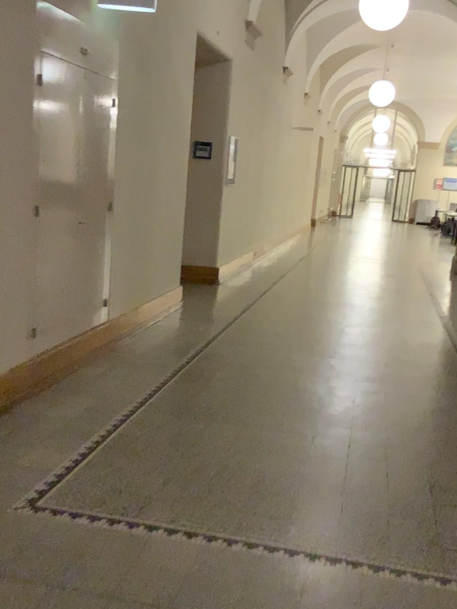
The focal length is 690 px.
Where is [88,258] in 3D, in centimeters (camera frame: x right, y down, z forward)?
(-96, -31, 476)

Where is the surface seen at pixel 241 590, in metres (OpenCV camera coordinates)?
(0.04, 0.96, 2.31)

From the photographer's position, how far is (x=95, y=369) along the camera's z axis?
15.3 ft

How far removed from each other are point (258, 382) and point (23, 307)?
1.58 meters

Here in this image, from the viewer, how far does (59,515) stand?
2712 mm

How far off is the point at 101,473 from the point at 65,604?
3.14ft

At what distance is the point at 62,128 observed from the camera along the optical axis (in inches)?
163

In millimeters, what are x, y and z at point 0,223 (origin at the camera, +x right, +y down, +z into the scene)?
(-1165, -417, 3574)

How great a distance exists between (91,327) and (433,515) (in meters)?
2.84

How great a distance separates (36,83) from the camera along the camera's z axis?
379 cm

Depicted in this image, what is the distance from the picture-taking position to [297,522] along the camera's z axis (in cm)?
279

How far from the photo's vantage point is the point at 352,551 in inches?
102

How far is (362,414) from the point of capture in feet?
13.5

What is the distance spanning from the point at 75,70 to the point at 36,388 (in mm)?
1950

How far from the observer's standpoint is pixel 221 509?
286 centimetres

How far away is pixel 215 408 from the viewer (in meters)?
4.04
